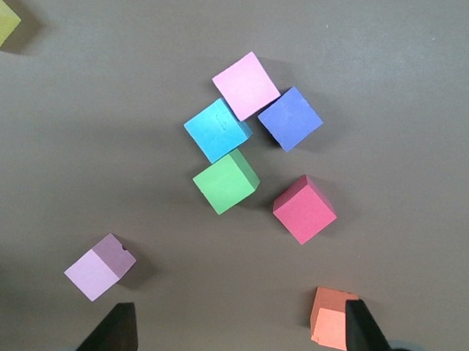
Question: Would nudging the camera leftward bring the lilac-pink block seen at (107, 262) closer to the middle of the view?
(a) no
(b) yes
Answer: (b) yes

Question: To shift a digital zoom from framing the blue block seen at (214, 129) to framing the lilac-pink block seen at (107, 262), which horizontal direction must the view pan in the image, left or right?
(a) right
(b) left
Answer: (b) left

